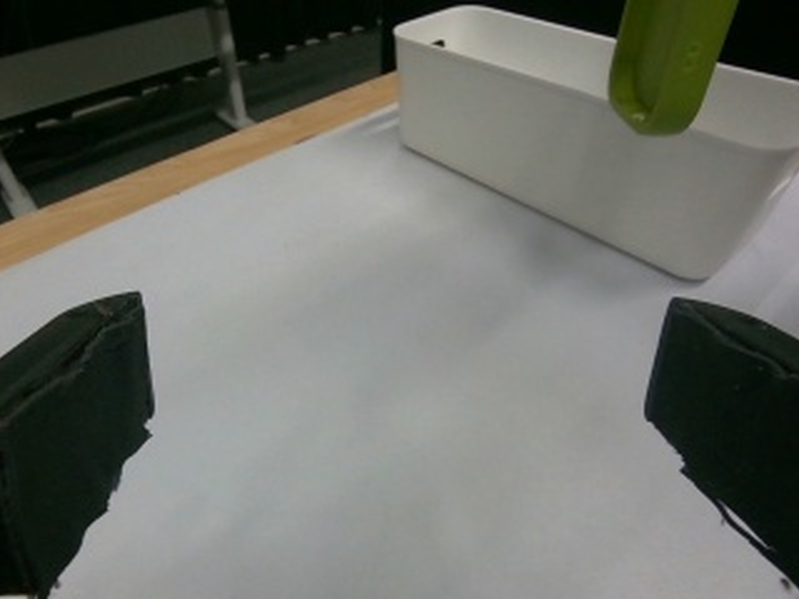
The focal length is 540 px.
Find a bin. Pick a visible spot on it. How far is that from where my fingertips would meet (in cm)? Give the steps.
Where the fingertips would meet: at (395, 336), depth ≈ 11.4 cm
Bin: at (598, 163), depth ≈ 32.9 cm
Ahead = object depth - fingertip depth = 32.9 - 11.4 = 21.5 cm
Right of the fingertips ≈ 14.2 cm
Down from the fingertips ≈ -9.1 cm
Total distance = sqrt(ahead^2 + right^2 + down^2) = sqrt(21.5^2 + 14.2^2 + (-9.1)^2) = 27.3 cm
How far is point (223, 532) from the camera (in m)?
0.23
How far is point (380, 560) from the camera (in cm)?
22.0
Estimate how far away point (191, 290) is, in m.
0.34
